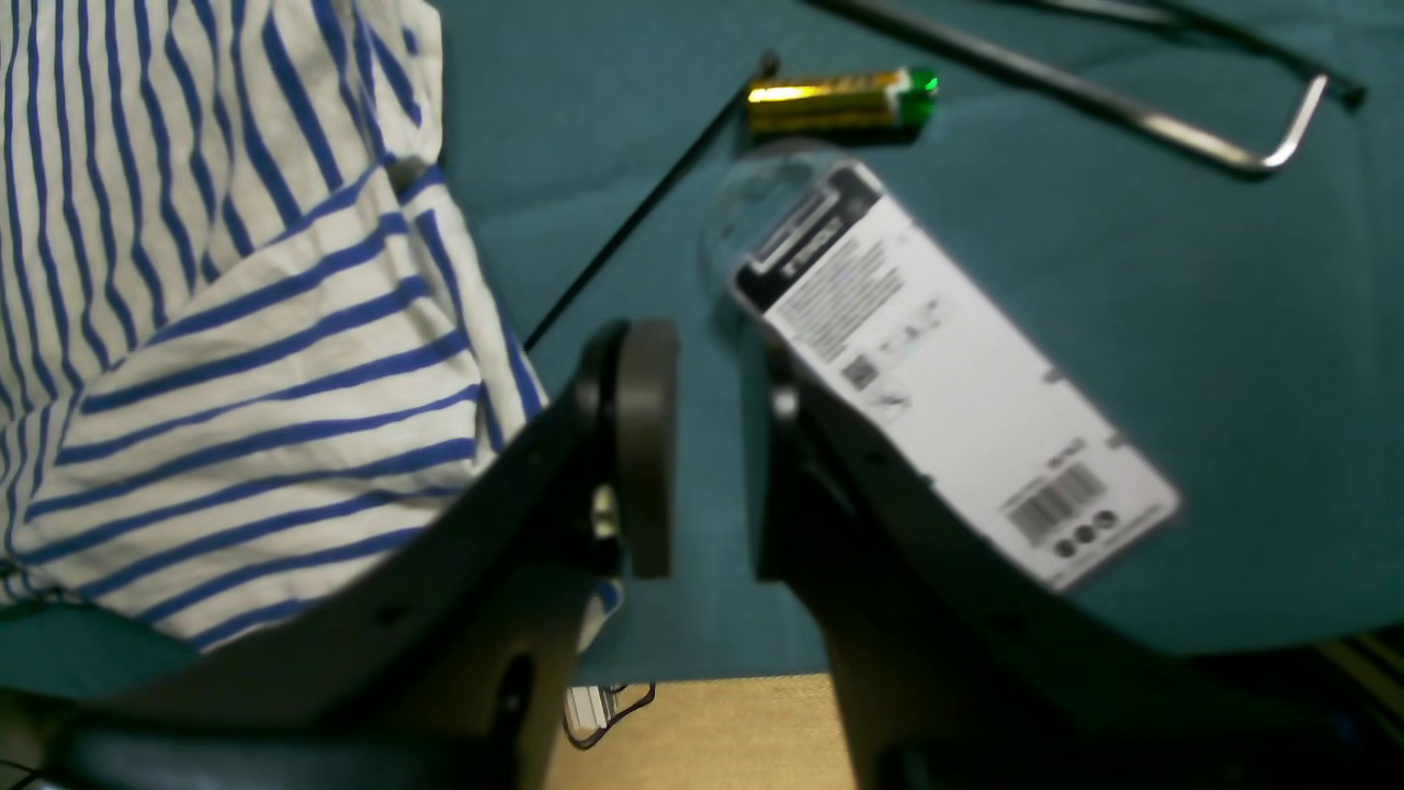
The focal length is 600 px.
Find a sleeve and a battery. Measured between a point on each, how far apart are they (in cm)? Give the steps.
Sleeve: pixel (252, 362), depth ≈ 20.4 cm
Battery: pixel (838, 100), depth ≈ 16.3 cm
Offset across the image ≈ 20.2 cm
Depth offset = 20.4 − 16.3 = 4.1 cm
Distance = √(offset across the image² + depth offset²) = √(20.2² + 4.1²) = 20.6 cm
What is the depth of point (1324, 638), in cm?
16.6
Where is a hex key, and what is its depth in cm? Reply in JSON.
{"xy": [1208, 142], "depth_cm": 15.6}
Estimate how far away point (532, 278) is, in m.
0.196
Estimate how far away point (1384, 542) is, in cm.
16.0
